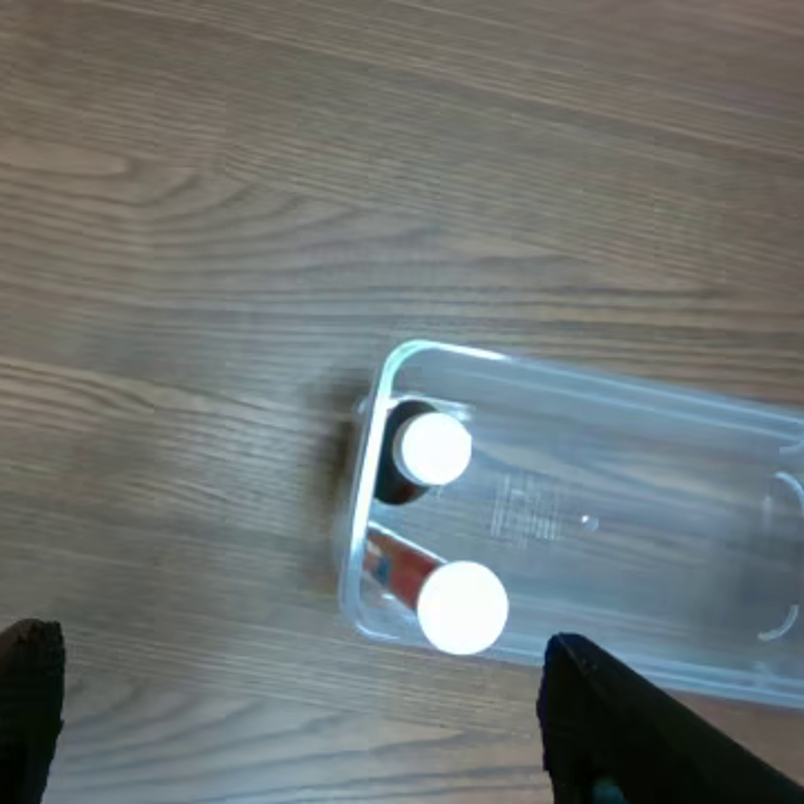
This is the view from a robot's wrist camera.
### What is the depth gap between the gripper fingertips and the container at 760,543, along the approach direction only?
0.285 metres

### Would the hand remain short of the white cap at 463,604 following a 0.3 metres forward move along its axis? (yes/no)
No

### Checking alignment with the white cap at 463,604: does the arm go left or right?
Right

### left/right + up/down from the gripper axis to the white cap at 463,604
Right by 0.060 metres, then down by 0.112 metres

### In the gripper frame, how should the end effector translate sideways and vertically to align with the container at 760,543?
Right by 0.279 metres, then down by 0.196 metres

